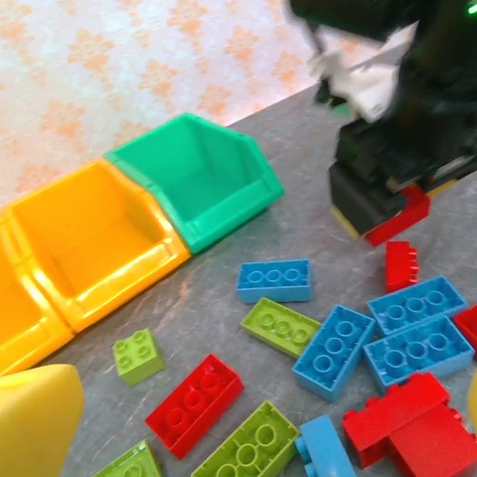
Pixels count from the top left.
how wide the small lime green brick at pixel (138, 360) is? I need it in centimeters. It measures about 3.4 cm.
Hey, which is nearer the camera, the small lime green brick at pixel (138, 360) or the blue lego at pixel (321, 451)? The nearer one is the blue lego.
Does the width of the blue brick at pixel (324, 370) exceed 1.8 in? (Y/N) N
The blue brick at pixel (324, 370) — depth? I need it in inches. The camera is 10.9 in from the blue brick at pixel (324, 370).
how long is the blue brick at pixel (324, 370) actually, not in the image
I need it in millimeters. It measures roughly 66 mm.
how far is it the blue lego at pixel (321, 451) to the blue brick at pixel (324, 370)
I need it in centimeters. I get 6.4 cm.
